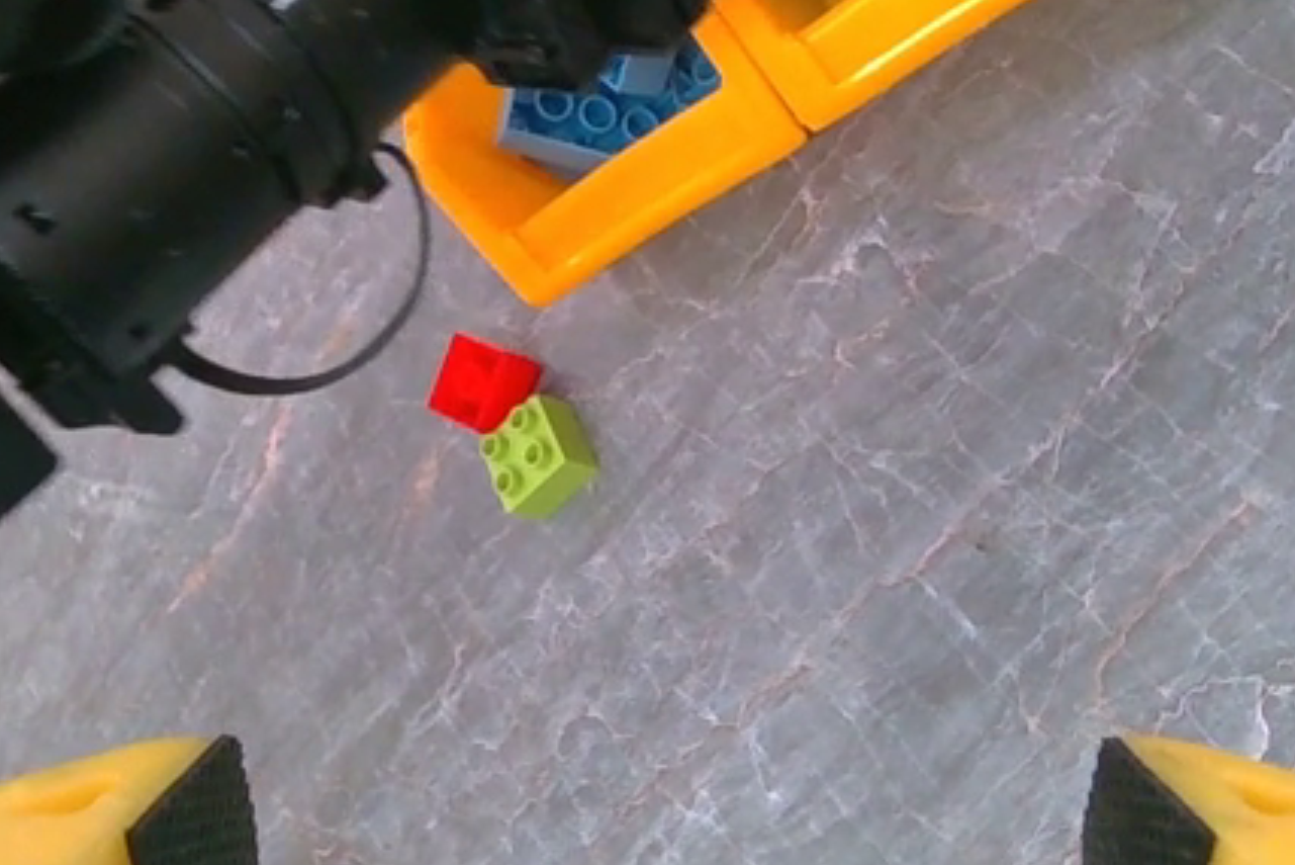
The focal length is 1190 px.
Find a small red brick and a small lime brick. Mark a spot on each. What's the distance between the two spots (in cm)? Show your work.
Small red brick: pixel (483, 377), depth ≈ 44.2 cm
Small lime brick: pixel (544, 456), depth ≈ 41.1 cm
Difference in the image plane ≈ 3.7 cm
Depth difference = 44.2 − 41.1 = 3.1 cm
Total distance = √(difference in the image plane² + depth difference²) = √(3.7² + 3.1²) = 4.8 cm
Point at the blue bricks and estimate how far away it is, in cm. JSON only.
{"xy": [605, 116], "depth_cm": 41.0}
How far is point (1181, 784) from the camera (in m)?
0.080
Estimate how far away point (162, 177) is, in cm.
20.8
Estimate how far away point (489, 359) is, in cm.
44.4
